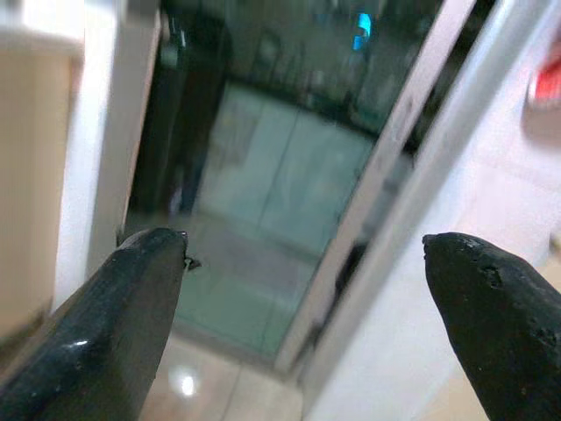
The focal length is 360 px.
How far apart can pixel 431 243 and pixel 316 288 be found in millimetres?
936

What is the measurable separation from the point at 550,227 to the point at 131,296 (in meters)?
0.742

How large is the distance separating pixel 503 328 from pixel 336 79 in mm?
898

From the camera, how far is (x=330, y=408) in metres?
0.889

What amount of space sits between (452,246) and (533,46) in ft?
2.085

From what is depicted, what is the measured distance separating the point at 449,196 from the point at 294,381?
76.0cm

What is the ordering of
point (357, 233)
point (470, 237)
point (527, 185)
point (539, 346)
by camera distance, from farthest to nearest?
point (357, 233)
point (527, 185)
point (470, 237)
point (539, 346)

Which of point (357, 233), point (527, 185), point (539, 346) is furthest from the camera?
point (357, 233)

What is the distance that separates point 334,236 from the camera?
3.147 feet

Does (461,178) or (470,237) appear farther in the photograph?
(461,178)

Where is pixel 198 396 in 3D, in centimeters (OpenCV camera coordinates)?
(-23.6, 54.6, 102.5)

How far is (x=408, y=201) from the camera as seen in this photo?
76.0 cm

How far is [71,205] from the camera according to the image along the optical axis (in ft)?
2.843

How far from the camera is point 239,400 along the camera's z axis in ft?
3.459

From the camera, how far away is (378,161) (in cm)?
84.6

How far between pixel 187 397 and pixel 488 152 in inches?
38.37

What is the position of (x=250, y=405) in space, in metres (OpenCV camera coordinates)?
(-0.089, 0.588, 1.052)

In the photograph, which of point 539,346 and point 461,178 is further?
point 461,178

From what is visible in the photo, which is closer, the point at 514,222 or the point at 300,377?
the point at 514,222

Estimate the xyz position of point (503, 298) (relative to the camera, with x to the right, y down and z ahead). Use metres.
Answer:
(0.045, 0.018, 0.071)

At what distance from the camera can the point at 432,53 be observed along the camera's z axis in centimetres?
73.9

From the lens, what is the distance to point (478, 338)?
75mm

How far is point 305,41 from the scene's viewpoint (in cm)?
88.5
